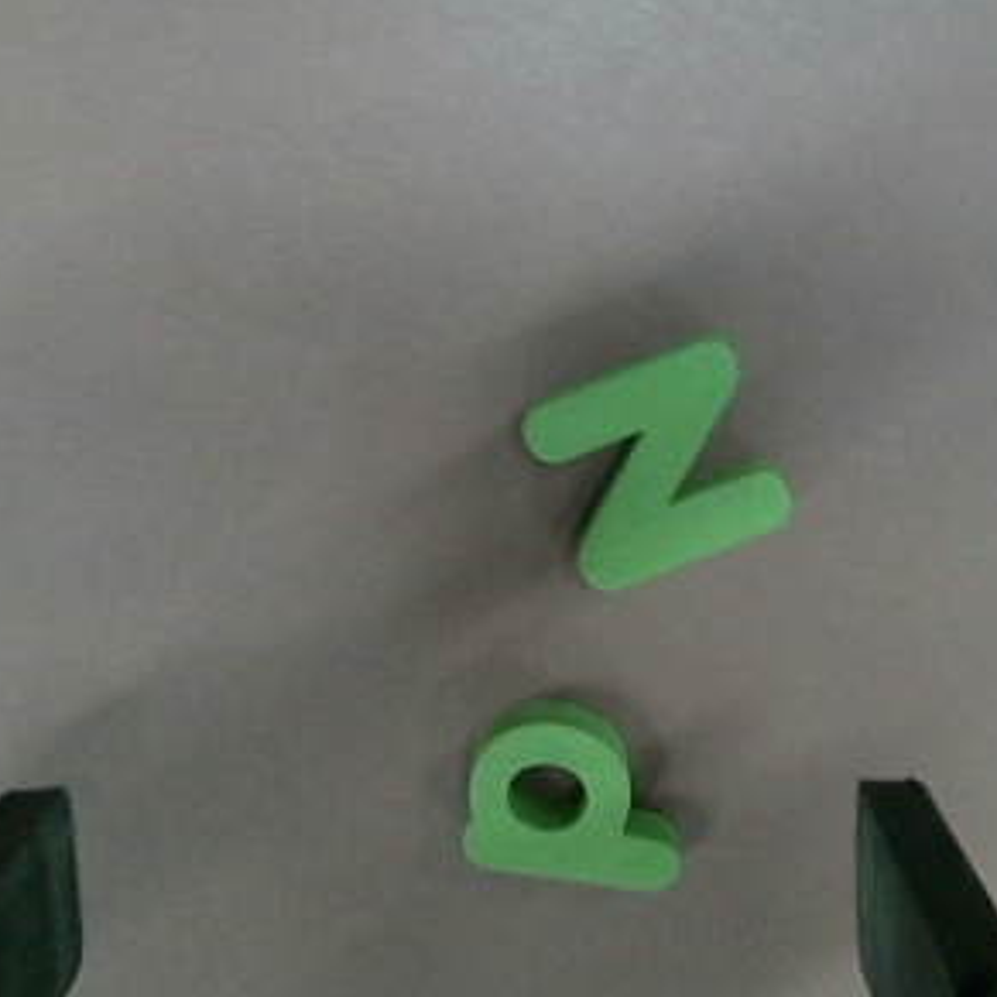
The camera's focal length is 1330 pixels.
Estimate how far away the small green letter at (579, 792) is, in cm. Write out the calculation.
Real size ≈ 2.5 cm
Edge pixels: (567, 878), (591, 712)
Size in the image = √((591 − 567)² + (878 − 712)²) = 168 px
Distance = focal length × real size / size in the image = 1330 × 2.5 / 168 = 19.8 cm
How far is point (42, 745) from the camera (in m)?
0.200
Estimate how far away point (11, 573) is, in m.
0.197
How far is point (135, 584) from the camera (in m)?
0.197
